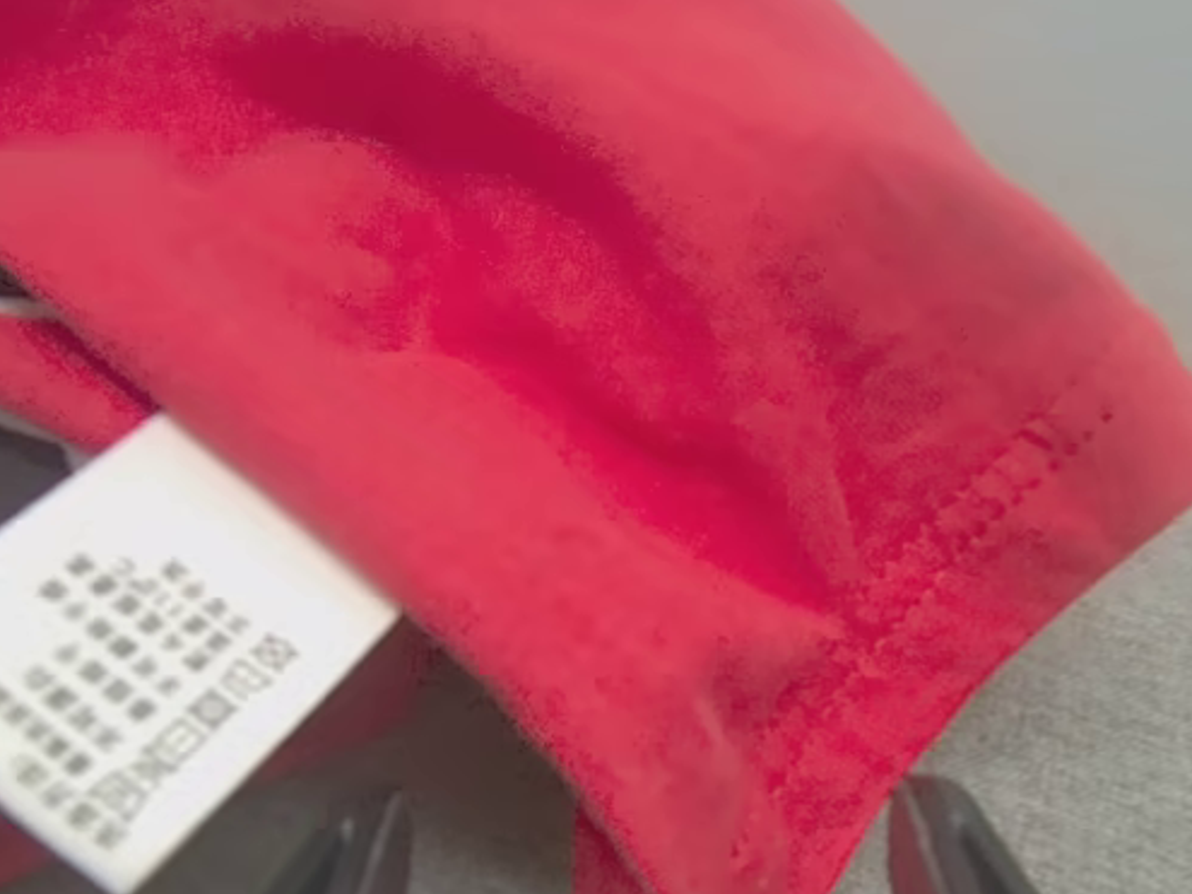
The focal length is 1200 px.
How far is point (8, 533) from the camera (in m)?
0.087
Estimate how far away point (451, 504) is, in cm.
9.8
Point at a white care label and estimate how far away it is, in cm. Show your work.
Pixel: (126, 675)
Endpoints: (1, 524), (259, 767)
Size in the image = √((259 - 1)² + (767 - 524)²) = 354 px
Physical size ≈ 2.6 cm
Depth = focal length · physical size / size in the image = 1200 · 2.6 / 354 = 8.8 cm
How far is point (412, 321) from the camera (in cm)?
11.5
